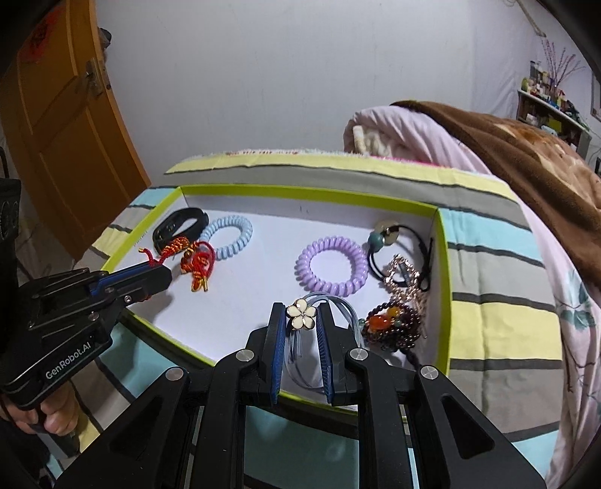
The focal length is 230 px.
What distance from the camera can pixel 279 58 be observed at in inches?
31.84

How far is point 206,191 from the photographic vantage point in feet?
0.78

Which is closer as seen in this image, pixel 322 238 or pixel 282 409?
pixel 282 409

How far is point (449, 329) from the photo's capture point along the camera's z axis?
0.09m

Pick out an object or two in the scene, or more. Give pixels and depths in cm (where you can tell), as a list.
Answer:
- orange door (63, 124)
- white flower charm (301, 314): 11.4 cm
- lime-rimmed white tray (443, 263): 12.6 cm

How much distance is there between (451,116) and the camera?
0.39 metres

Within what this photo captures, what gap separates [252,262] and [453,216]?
0.19m

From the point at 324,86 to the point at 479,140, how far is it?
2.945ft

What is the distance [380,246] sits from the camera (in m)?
0.17

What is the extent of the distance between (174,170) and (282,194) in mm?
300

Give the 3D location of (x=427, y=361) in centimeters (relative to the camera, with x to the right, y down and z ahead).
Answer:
(7.0, 5.9, 10.1)

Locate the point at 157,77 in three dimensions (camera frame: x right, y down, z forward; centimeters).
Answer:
(-69.4, -86.4, 72.8)

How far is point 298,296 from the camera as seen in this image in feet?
0.52

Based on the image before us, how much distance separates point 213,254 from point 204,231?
46 mm

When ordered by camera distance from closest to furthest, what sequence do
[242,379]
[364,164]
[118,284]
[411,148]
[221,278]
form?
[242,379] → [118,284] → [221,278] → [364,164] → [411,148]

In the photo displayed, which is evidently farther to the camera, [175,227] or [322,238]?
[175,227]

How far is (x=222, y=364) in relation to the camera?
7.0 centimetres

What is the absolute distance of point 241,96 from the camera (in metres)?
0.92
